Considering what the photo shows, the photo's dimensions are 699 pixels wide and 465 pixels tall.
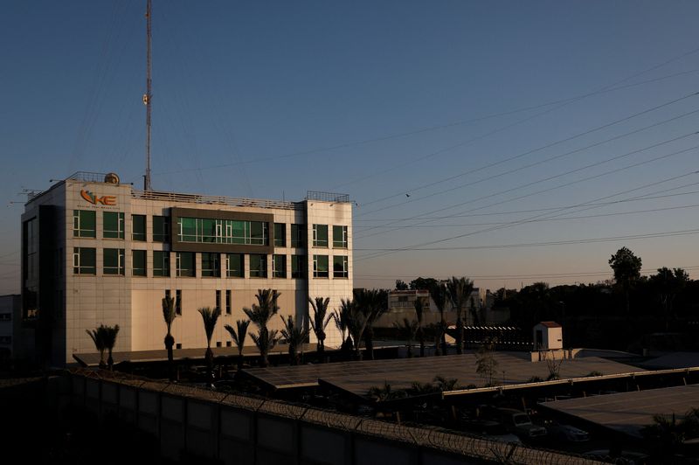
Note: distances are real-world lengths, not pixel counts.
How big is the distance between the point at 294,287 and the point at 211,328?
16969mm

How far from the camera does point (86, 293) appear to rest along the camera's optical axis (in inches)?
2504

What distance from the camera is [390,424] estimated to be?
67.9 ft

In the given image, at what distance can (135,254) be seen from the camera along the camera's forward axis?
221 ft

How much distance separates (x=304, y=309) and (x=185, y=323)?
14.8 metres

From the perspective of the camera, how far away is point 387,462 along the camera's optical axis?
1925 centimetres

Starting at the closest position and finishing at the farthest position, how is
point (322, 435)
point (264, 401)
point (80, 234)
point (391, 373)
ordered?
point (322, 435), point (264, 401), point (391, 373), point (80, 234)

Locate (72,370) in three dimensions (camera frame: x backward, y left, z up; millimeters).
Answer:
(-48656, 20723, -10280)

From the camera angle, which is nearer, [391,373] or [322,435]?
[322,435]

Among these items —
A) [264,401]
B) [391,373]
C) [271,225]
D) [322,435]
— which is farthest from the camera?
[271,225]

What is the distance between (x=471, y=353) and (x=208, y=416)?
44.7 meters

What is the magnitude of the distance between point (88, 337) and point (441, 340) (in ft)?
124

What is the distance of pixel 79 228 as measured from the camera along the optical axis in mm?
63844

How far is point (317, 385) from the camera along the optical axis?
40.0 m

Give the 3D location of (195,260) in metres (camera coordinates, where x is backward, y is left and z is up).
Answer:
(-71.19, 16.85, -3.10)

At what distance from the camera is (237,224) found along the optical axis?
73.9 metres

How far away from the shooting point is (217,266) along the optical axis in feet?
238

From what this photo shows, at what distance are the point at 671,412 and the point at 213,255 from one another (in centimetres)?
5242

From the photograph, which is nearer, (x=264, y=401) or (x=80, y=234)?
(x=264, y=401)

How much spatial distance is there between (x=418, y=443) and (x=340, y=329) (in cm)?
5663

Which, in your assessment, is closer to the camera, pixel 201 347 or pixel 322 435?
pixel 322 435

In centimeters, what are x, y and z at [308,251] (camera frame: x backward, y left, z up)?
(-7812, 487, -225)

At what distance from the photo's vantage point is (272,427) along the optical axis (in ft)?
80.0
